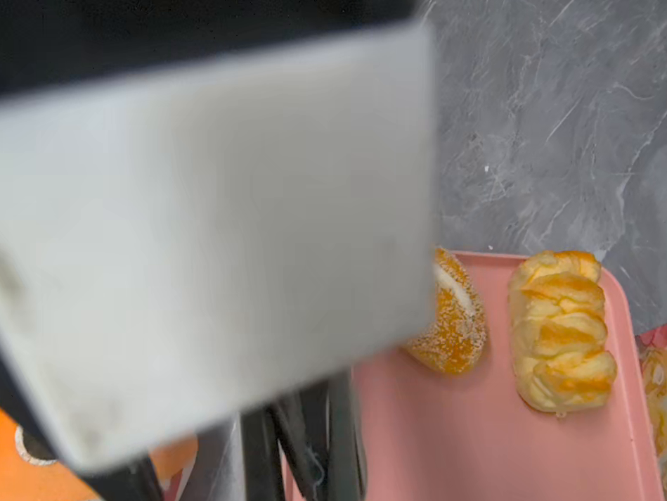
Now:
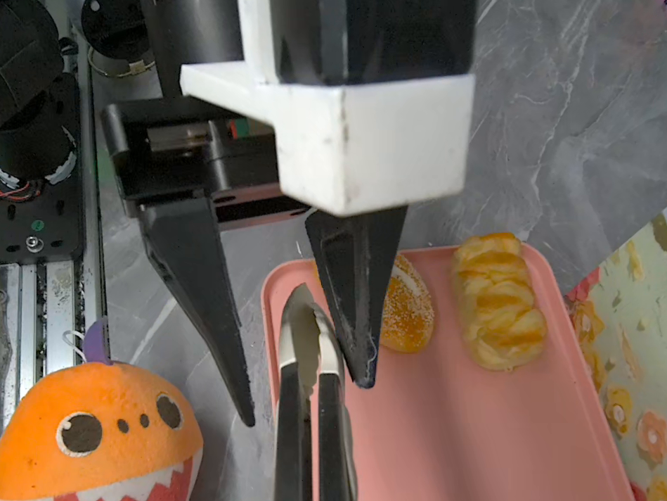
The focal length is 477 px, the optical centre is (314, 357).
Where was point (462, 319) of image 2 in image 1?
[517, 347]
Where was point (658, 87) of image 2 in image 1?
out of view
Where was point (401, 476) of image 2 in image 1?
out of view
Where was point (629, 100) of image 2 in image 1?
out of view
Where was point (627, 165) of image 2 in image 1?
out of view
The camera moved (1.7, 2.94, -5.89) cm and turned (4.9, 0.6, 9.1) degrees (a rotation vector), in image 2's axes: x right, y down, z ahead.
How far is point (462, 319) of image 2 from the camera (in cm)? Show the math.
Match in image 1: (517, 347)
Lens distortion: small
Without the rotation = (517, 347) rotated by (-4.9, -0.6, -9.1) degrees = (510, 356)
Disparity in x = 510 - 462 = 48 px
Pixels from centre = 510 - 314 = 196 px
Depth = (focal length * move right - pixels from centre * move ahead) / disparity = (477 * 1.7 - 196 * (-5.89)) / 48 = (810.9 - (-1154.44)) / 48 = 1965.34 / 48 = 40.9 cm
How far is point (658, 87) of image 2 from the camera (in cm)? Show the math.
Match in image 1: out of view, so can't triangulate
Depth by eye ~ 55.9 cm
